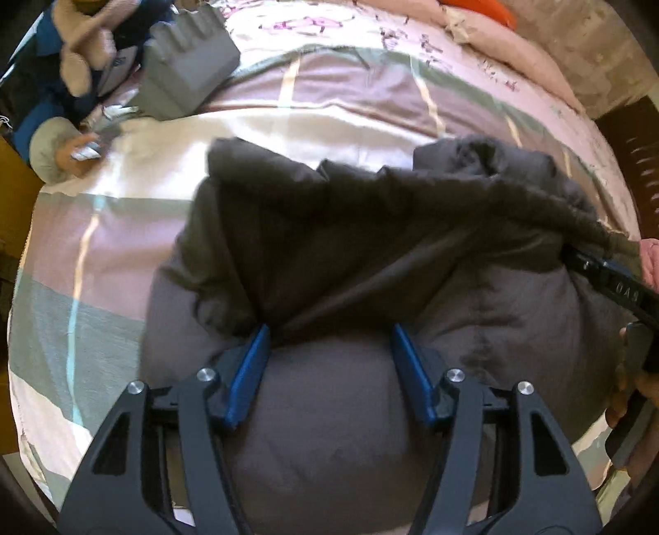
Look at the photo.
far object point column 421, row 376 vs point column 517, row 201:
point column 517, row 201
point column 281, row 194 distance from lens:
99 mm
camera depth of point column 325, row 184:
101 mm
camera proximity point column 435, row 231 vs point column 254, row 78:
point column 435, row 231
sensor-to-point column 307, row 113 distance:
259 mm
